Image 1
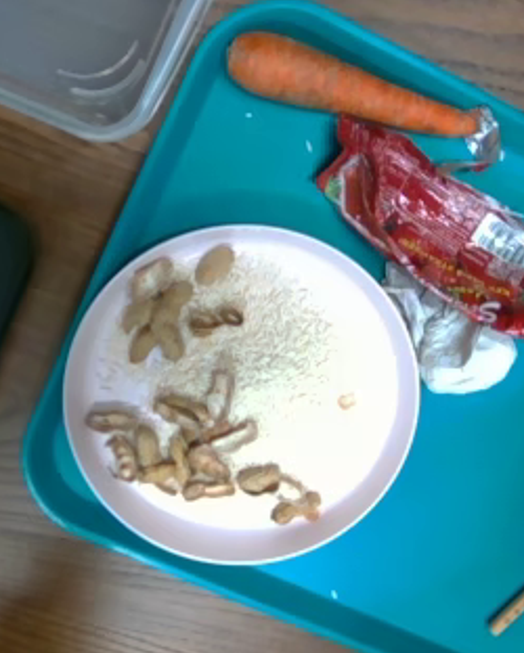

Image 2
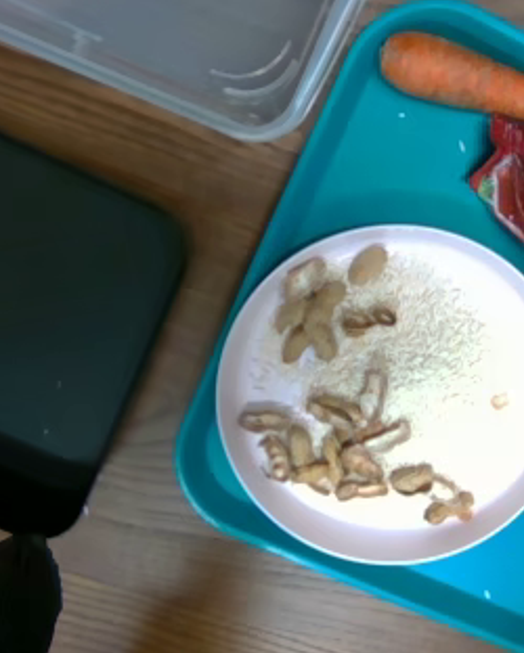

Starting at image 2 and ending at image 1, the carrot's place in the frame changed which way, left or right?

left

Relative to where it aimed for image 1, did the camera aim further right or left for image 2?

left

